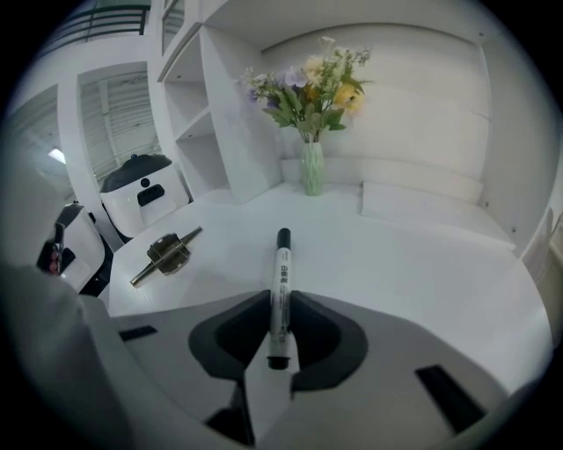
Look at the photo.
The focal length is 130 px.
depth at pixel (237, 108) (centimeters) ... 26
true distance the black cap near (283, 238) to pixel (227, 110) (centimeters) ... 33
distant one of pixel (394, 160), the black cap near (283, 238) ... pixel (394, 160)
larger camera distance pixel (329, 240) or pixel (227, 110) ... pixel (227, 110)
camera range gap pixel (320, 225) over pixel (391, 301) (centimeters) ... 12
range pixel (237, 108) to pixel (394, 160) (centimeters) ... 44
